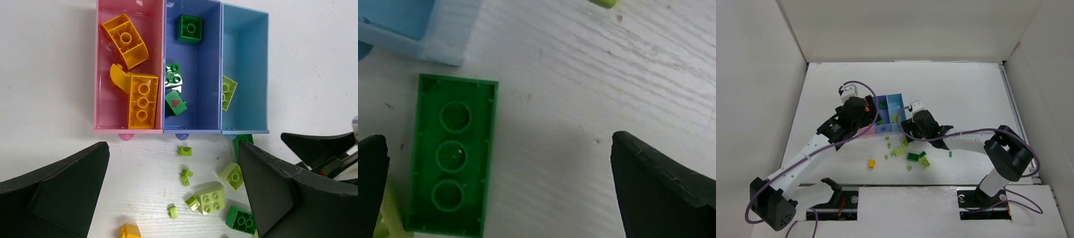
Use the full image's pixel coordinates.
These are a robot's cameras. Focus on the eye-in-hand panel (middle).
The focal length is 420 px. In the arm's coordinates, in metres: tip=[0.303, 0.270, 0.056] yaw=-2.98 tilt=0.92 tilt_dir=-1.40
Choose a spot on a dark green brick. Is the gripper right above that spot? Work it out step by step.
Dark green brick: pixel (452, 154)
Where the gripper would land: (502, 136)
Gap right in the image ≈ -0.019 m
Gap up in the image ≈ -0.007 m
Image right, in the arm's axes = (cos(yaw), sin(yaw)) = (cos(-2.98), sin(-2.98)) = (-0.987, -0.161)
Image up, in the arm's axes = (-sin(yaw), cos(yaw)) = (0.161, -0.987)
Move = gap right · image right + gap up · image up = -0.019 · (-0.987, -0.161) + (-0.007) · (0.161, -0.987) = (0.018, 0.010) m
New position = tip + move = (0.303, 0.270) + (0.018, 0.010) = (0.321, 0.280) m
Distance to move = √(0.018² + 0.010²) = 0.021 m
Lined up (within 0.02 m)? 0.021 ≥ 0.02, so no
